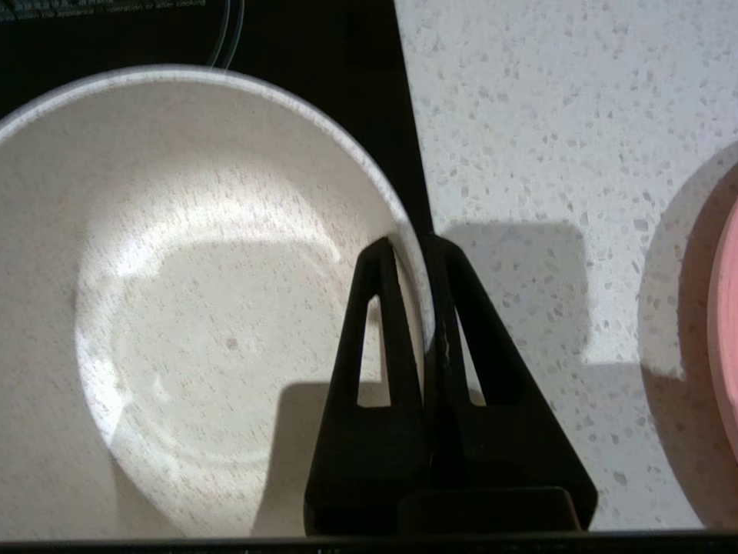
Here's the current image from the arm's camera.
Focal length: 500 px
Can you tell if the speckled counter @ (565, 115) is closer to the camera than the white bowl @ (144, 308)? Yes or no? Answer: no
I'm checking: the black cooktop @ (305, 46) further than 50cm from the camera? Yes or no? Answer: no
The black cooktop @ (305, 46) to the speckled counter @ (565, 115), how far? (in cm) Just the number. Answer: 10.2
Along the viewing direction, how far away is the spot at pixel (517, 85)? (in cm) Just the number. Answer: 19.3
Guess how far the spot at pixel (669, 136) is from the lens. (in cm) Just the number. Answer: 18.8
